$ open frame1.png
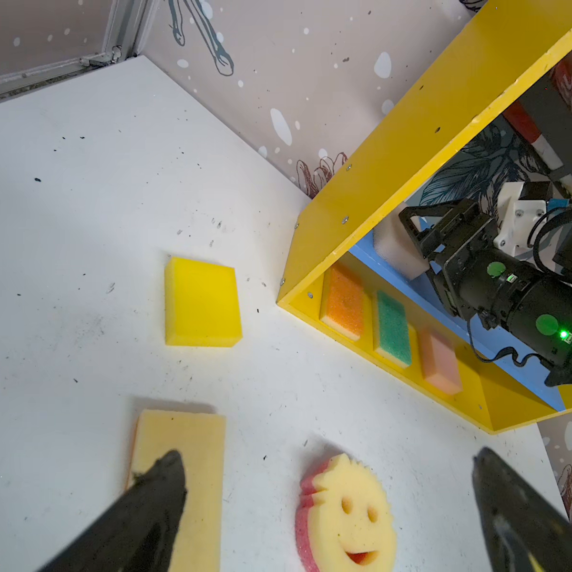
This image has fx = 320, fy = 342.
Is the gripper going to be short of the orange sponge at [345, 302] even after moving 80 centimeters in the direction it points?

no

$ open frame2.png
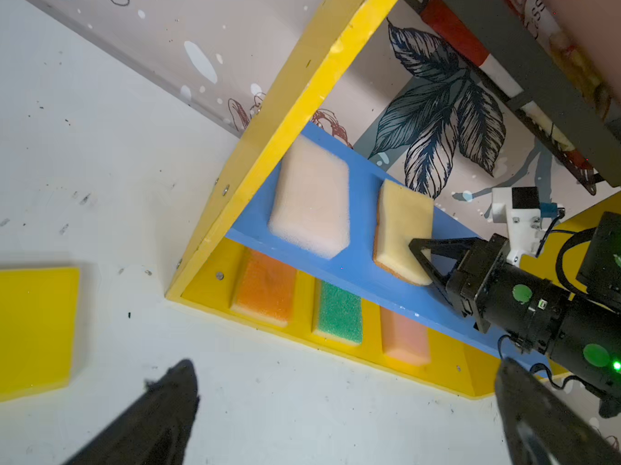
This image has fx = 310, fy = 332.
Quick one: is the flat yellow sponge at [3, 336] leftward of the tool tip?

yes

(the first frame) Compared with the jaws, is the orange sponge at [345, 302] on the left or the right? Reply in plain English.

For alignment with the orange sponge at [345, 302], the direction of travel is right.

